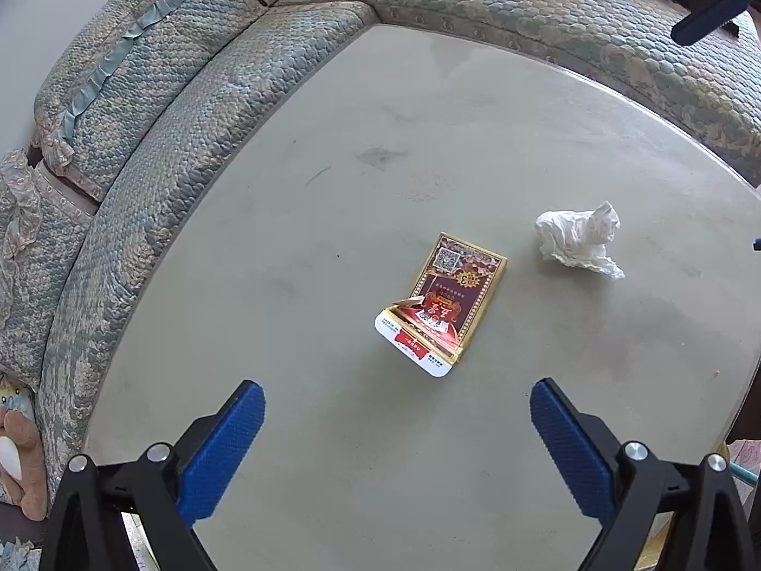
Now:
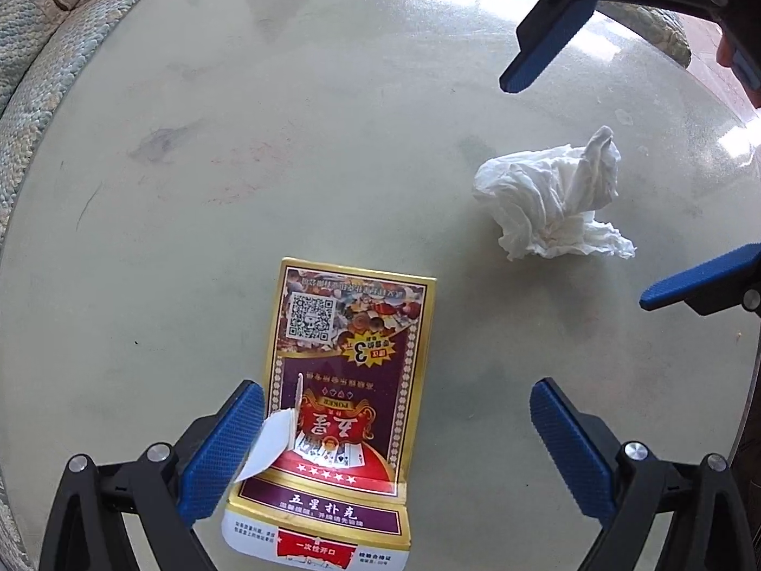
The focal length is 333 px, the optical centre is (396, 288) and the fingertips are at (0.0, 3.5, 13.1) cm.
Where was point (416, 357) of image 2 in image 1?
[488, 289]
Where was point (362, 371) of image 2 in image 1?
[461, 288]
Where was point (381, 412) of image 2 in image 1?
[463, 310]
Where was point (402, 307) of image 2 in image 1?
[488, 266]
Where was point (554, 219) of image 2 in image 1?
[572, 245]
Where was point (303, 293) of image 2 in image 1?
[446, 248]
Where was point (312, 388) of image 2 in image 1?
[436, 290]
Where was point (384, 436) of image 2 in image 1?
[460, 322]
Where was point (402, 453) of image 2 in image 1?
[466, 334]
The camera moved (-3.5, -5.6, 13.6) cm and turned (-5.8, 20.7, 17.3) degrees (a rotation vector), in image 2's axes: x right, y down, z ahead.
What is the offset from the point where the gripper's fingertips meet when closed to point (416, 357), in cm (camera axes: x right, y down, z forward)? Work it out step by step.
In image 1: (488, 289)
Lens distortion: small
Corrected for the turn = (488, 289) rotated by (5.8, -20.7, -17.3) degrees = (358, 247)
Disparity in y = 247 - 357 = -110 px
Pixels from centre = 247 - 288 = -41 px
Depth = (focal length · move down - pixels from centre · move ahead) / disparity = (333 · (-5.6) - (-41) · 13.6) / (-110) = (-1864.8 - (-557.6)) / (-110) = -1307.2 / (-110) = 11.9 cm
Right of the camera = (x - centre x) · depth / focal length = (416 - 396) · 11.9 / 333 = 0.7 cm
Down from the camera = (y - centre y) · depth / focal length = (357 - 288) · 11.9 / 333 = 2.5 cm
From the fingertips = (right, down, depth) - fingertips = (0.7, 2.5, 11.9) - (0.0, 3.5, 13.1) = (0.7, -1.0, -1.2) cm
Between the fingers? maybe
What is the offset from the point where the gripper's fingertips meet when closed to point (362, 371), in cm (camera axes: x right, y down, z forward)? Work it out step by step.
In image 1: (461, 288)
Lens distortion: small
Corrected for the turn = (461, 288) rotated by (5.8, -20.7, -17.3) degrees = (333, 253)
Disparity in y = 253 - 371 = -118 px
Pixels from centre = 253 - 288 = -35 px
Depth = (focal length · move down - pixels from centre · move ahead) / disparity = (333 · (-5.6) - (-35) · 13.6) / (-118) = (-1864.8 - (-476)) / (-118) = -1388.8 / (-118) = 11.8 cm
Right of the camera = (x - centre x) · depth / focal length = (362 - 396) · 11.8 / 333 = -1.2 cm
Down from the camera = (y - centre y) · depth / focal length = (371 - 288) · 11.8 / 333 = 2.9 cm
From the fingertips = (right, down, depth) - fingertips = (-1.2, 2.9, 11.8) - (0.0, 3.5, 13.1) = (-1.2, -0.6, -1.3) cm
Between the fingers? yes
